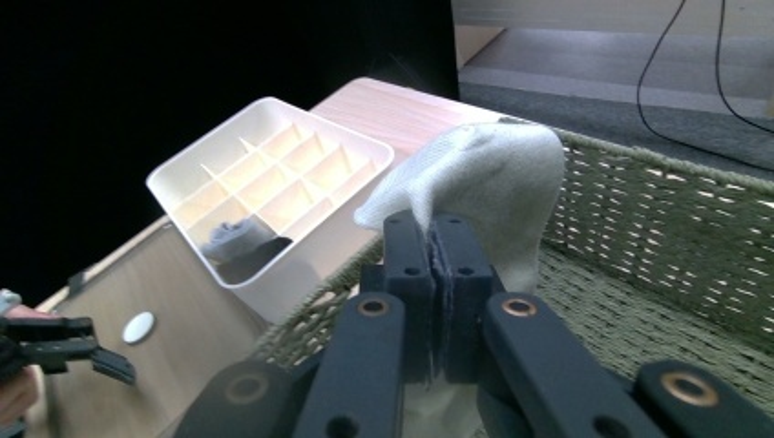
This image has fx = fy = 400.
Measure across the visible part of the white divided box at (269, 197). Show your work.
Actual size ≈ 20.1 cm
Edges: (201, 260), (345, 129)
Size in pixels = √((345 − 201)² + (260 − 129)²) = 195 px
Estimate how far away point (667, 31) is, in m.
1.199
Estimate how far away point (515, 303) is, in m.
0.071
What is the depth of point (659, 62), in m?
1.458
